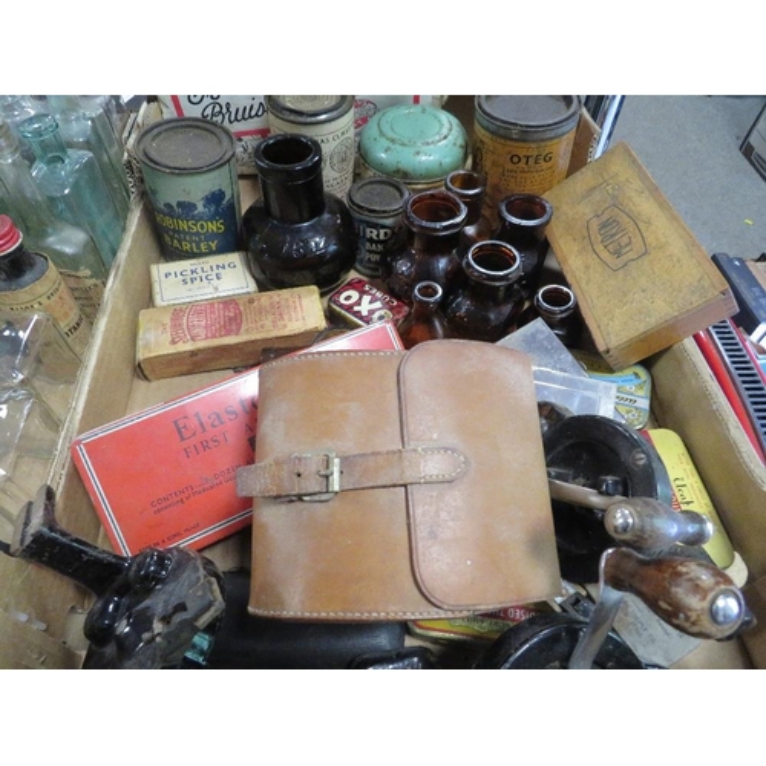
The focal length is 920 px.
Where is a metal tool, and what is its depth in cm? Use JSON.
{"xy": [126, 592], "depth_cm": 54.4}
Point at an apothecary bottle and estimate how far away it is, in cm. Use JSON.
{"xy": [296, 219], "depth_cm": 71.6}
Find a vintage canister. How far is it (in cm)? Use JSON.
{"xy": [192, 186], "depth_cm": 71.4}
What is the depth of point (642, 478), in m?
0.563
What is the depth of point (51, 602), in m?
0.581
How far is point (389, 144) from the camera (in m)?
0.765
